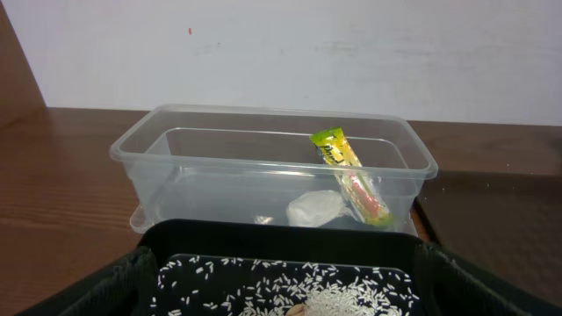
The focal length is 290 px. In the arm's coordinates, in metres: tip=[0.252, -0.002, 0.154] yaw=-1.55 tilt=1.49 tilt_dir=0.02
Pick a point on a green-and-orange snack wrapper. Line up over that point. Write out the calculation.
Green-and-orange snack wrapper: at (328, 140)
Spot straight below the gripper: below the image
Offset right in the image ≈ 0.057 m
Offset up in the image ≈ 0.240 m
Image right, in the arm's axes = (cos(yaw), sin(yaw)) = (cos(-1.55), sin(-1.55)) = (0.021, -1.000)
Image up, in the arm's axes = (-sin(yaw), cos(yaw)) = (1.000, 0.021)
Move = offset right × image right + offset up × image up = 0.057 × (0.021, -1.000) + 0.240 × (1.000, 0.021) = (0.241, -0.052) m
New position = tip + move = (0.252, -0.002) + (0.241, -0.052) = (0.493, -0.054) m
Distance to move = √(0.241² + (-0.052)²) = 0.247 m
Lined up already (within 0.02 m)? 0.247 ≥ 0.02, so no
